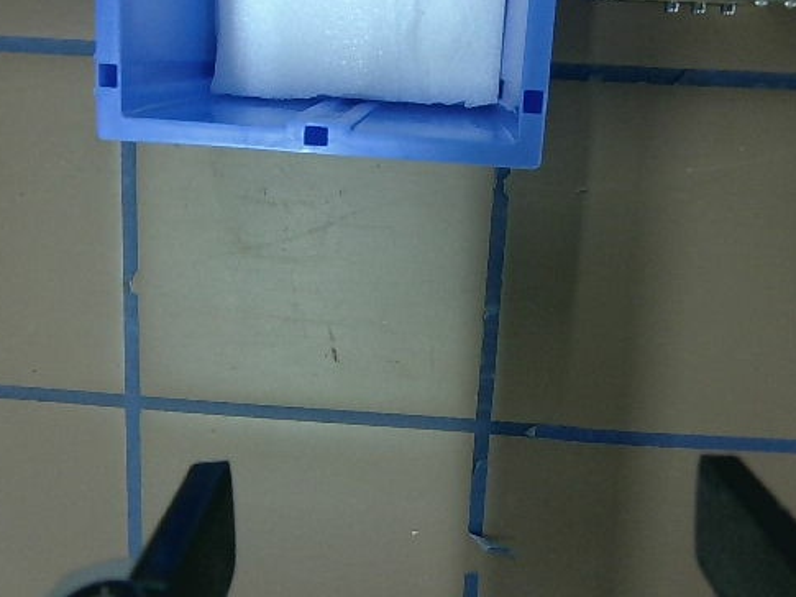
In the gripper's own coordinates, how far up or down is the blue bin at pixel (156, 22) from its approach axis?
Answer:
up: 0.123 m
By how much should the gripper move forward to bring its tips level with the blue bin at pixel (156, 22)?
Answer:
0.227 m
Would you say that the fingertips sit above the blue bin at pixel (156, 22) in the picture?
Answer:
no
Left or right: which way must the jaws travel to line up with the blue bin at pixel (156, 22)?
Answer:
left
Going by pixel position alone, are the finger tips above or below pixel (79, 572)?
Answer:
above
